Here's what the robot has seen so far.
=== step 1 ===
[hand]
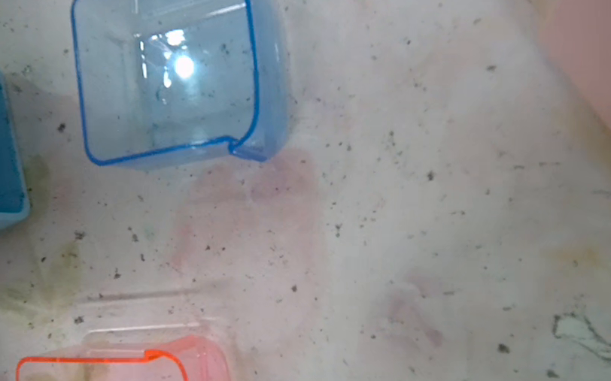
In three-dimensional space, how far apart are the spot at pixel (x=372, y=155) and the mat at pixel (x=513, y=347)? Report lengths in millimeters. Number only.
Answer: 68
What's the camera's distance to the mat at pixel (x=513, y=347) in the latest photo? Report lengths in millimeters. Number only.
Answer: 146
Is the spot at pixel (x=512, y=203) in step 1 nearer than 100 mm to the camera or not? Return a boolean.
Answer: false
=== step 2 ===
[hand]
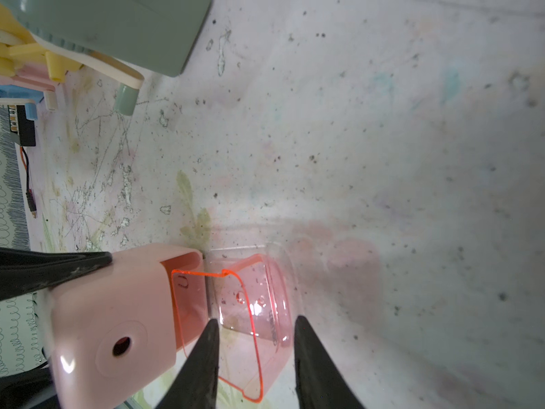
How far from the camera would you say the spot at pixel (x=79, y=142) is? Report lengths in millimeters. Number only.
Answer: 251
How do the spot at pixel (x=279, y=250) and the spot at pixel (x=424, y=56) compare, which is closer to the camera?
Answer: spot at pixel (x=424, y=56)
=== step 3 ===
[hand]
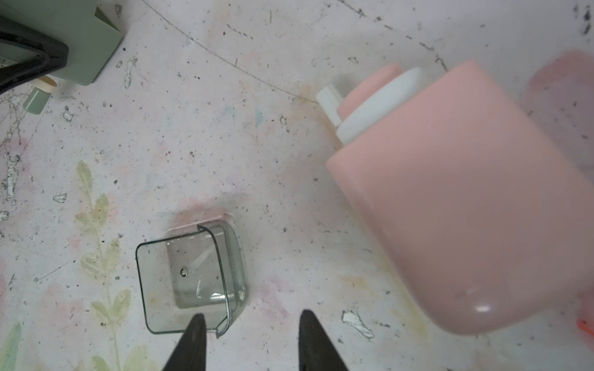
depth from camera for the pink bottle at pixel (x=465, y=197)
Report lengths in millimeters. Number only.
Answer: 90
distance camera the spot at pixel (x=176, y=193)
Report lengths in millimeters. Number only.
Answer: 190
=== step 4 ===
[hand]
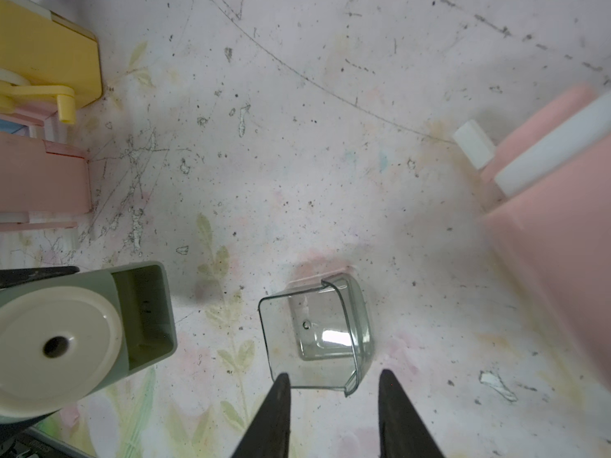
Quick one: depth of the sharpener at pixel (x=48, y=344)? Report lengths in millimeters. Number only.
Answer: 132
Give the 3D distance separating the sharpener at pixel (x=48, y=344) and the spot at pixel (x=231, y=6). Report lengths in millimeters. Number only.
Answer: 221
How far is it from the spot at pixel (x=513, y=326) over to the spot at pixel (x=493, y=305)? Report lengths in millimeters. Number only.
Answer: 12
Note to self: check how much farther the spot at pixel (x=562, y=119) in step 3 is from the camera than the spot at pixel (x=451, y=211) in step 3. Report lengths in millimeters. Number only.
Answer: 66
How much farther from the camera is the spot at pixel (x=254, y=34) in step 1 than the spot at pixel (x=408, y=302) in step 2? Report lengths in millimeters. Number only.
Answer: 47
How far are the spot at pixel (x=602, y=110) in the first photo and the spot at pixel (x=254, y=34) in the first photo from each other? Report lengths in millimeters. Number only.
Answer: 94
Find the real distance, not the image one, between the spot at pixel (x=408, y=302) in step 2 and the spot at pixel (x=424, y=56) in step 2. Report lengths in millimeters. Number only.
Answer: 85
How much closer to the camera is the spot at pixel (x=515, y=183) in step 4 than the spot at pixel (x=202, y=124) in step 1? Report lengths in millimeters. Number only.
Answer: 100
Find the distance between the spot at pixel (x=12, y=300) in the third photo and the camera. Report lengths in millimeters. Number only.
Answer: 216
